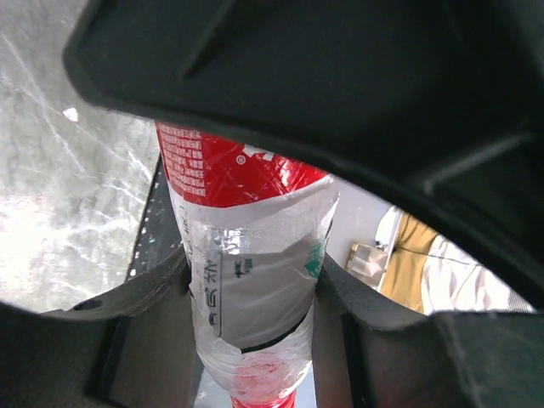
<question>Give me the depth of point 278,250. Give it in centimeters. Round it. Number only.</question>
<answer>9</answer>
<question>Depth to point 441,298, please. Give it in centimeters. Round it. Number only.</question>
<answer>87</answer>
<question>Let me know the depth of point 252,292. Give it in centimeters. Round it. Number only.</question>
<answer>10</answer>
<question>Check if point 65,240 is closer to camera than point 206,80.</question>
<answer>nope</answer>
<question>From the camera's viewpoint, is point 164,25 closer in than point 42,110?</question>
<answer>yep</answer>
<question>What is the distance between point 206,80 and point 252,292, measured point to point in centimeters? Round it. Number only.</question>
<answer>6</answer>
